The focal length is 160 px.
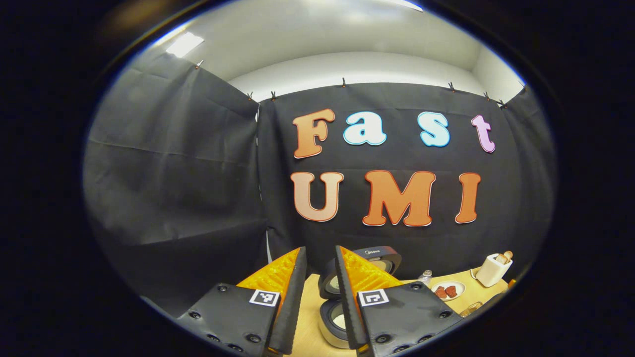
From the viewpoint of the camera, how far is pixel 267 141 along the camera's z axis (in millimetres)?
1040

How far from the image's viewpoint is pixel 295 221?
971mm

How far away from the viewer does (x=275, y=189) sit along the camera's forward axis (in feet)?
3.29

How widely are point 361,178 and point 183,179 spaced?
85.1 cm

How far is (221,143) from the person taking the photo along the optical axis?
74.3 centimetres

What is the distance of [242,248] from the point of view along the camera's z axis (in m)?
0.75

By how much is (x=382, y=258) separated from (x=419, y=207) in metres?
0.51

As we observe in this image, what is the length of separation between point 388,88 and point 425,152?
52.1cm

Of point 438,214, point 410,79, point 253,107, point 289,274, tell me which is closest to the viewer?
point 289,274

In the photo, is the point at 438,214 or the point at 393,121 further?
the point at 393,121

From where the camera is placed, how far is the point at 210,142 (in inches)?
26.38

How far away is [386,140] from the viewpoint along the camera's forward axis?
75.7 cm

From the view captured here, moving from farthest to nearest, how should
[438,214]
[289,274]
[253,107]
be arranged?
[253,107] > [438,214] > [289,274]

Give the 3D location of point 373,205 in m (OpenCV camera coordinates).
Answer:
(0.278, 0.148, 0.743)

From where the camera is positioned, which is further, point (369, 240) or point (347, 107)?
point (347, 107)

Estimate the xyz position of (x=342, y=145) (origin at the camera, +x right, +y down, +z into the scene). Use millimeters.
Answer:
(139, -215, 846)

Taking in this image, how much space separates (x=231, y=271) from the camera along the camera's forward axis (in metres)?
0.63

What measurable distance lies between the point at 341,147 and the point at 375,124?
24.6 centimetres

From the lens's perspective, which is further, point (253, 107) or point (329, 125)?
point (253, 107)

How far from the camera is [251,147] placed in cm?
99.6

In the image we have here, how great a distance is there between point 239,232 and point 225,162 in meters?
0.45

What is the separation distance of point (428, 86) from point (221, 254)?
65.28 inches

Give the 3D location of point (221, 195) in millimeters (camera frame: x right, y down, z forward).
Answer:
(-492, 95, 703)
